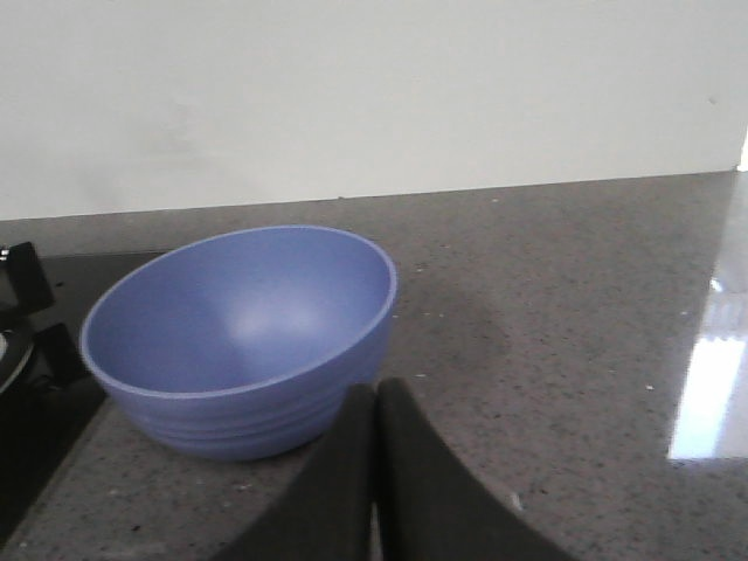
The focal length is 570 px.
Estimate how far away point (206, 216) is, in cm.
56.1
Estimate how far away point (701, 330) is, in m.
0.34
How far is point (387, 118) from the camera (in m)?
0.53
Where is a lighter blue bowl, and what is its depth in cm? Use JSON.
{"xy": [227, 345], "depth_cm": 33.9}
